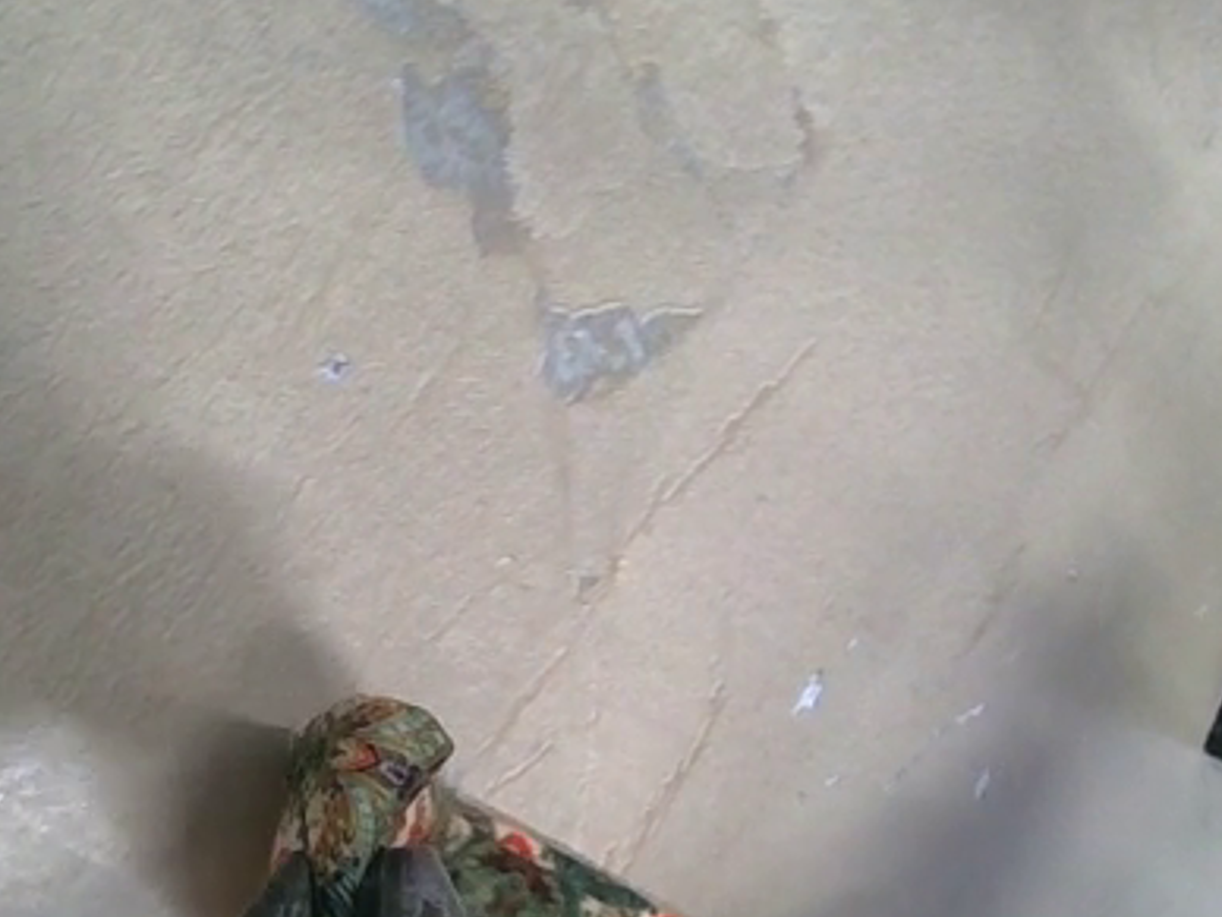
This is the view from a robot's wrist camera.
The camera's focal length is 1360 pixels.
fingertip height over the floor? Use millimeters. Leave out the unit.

35

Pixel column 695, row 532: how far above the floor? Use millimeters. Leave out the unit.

0

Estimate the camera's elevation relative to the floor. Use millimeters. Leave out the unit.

142

